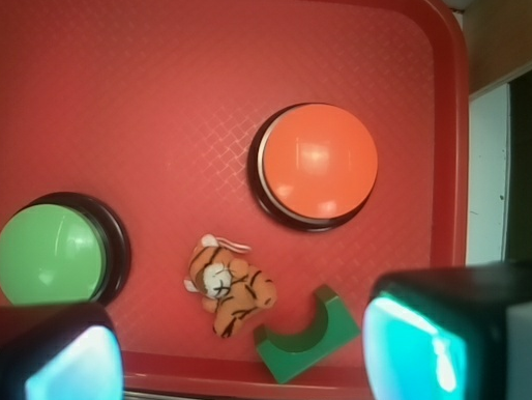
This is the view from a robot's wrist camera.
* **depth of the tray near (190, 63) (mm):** 248
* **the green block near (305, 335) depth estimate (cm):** 22.6
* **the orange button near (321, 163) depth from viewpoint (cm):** 20.2
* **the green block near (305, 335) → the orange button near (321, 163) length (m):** 0.115
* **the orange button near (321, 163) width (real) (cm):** 7.3
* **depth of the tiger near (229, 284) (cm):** 21.0
